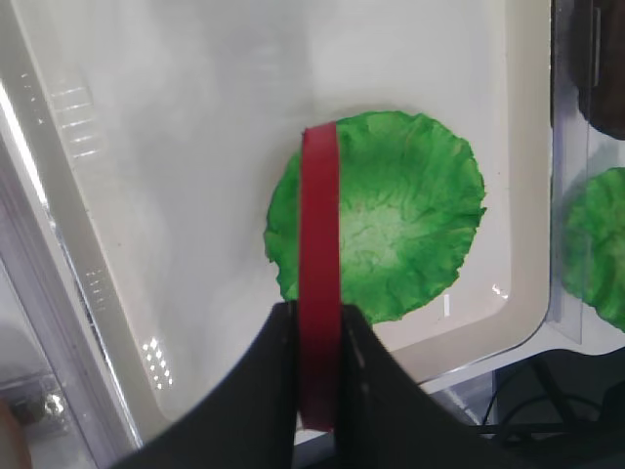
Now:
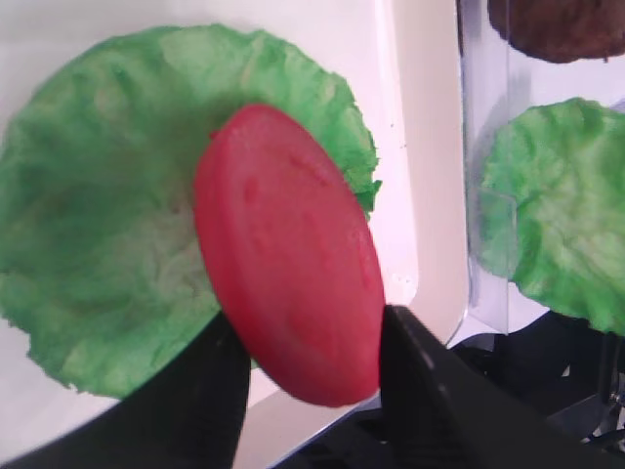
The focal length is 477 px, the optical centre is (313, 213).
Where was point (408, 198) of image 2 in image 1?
[507, 226]
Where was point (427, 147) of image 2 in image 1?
[524, 190]
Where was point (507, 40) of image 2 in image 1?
[588, 121]
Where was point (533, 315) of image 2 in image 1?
[615, 343]
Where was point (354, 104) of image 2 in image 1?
[473, 157]
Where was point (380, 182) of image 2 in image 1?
[485, 208]
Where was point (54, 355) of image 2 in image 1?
[286, 282]
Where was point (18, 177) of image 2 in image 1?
[290, 183]
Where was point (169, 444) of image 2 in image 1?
on the gripper
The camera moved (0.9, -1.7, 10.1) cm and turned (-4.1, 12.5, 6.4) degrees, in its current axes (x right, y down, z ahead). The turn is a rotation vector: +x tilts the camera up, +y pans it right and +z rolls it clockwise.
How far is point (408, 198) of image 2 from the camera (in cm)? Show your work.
Same point in image 1: (507, 226)
Lens distortion: small
Corrected for the turn = (507, 226) rotated by (4.1, -12.5, -6.4) degrees = (393, 177)
Parallax in y = 177 − 198 = -21 px
Pixels from centre = 177 − 213 = -36 px
Depth = (focal length × move down − pixels from centre × move ahead) / parallax = (477 × (-1.7) − (-36) × 10.1) / (-21) = (-810.9 − (-363.6)) / (-21) = -447.3 / (-21) = 21.3 cm
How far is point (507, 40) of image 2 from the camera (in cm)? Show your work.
Same point in image 1: (588, 121)
Lens distortion: small
Corrected for the turn = (588, 121) rotated by (4.1, -12.5, -6.4) degrees = (454, 73)
Parallax in x = 454 − 507 = -53 px
Pixels from centre = 454 − 313 = 141 px
Depth = (focal length × move right − pixels from centre × move ahead) / parallax = (477 × 0.9 − 141 × 10.1) / (-53) = (429.3 − 1424.1) / (-53) = -994.8 / (-53) = 18.8 cm
